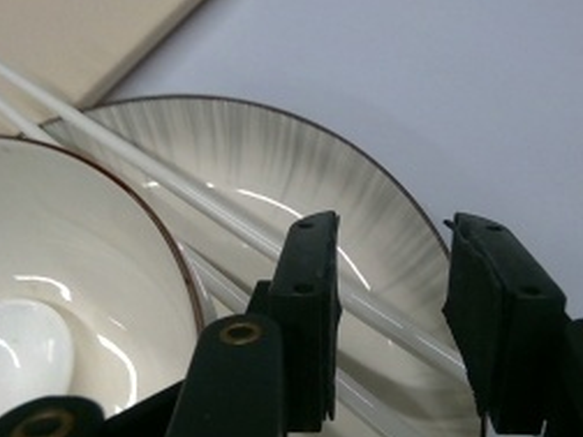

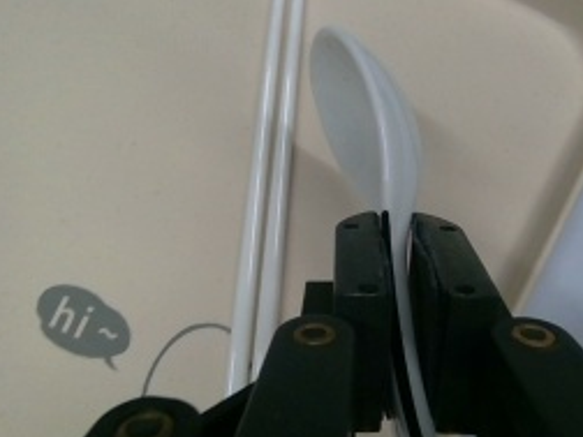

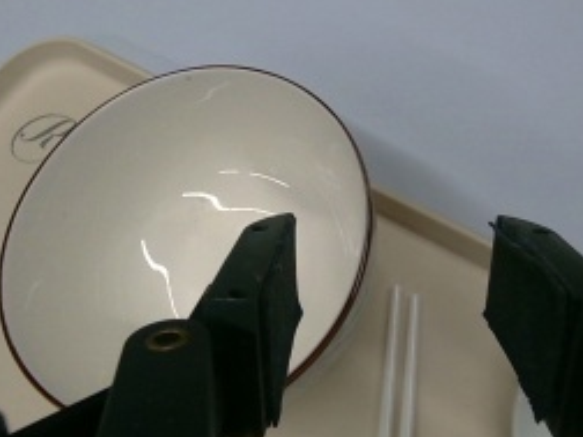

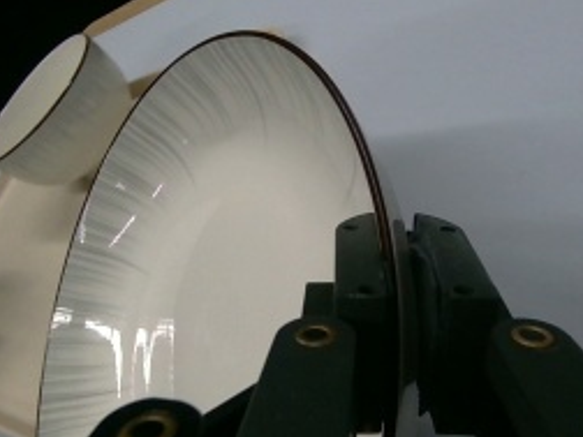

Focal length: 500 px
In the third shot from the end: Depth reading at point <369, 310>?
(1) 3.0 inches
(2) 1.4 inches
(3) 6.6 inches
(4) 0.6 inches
(1) 3.0 inches
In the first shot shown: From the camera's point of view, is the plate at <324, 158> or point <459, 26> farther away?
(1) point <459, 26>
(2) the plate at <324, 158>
(1) point <459, 26>
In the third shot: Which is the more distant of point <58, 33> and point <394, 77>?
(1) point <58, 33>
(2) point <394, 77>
(1) point <58, 33>
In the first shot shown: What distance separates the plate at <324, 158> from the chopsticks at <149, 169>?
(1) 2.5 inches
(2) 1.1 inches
(1) 2.5 inches
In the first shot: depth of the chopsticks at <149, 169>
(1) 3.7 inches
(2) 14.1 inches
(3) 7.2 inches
(3) 7.2 inches
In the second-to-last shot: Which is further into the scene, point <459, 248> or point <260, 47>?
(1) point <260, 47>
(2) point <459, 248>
(1) point <260, 47>
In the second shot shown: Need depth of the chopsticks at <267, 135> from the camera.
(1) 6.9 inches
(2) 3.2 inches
(1) 6.9 inches
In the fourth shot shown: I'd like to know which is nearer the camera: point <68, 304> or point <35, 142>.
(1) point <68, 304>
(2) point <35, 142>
(1) point <68, 304>
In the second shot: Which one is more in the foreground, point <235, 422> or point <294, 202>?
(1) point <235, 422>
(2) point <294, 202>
(1) point <235, 422>
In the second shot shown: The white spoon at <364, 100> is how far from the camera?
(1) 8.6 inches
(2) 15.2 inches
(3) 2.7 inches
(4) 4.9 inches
(4) 4.9 inches
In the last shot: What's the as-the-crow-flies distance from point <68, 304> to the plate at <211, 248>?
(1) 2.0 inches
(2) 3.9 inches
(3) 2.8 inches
(3) 2.8 inches
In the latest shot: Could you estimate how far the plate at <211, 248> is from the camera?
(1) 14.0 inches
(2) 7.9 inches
(2) 7.9 inches
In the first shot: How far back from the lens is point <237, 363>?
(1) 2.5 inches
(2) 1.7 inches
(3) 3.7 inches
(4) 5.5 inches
(1) 2.5 inches
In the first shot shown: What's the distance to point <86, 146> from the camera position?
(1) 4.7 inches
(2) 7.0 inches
(2) 7.0 inches
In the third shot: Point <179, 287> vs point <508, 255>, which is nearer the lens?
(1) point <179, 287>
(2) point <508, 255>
(2) point <508, 255>
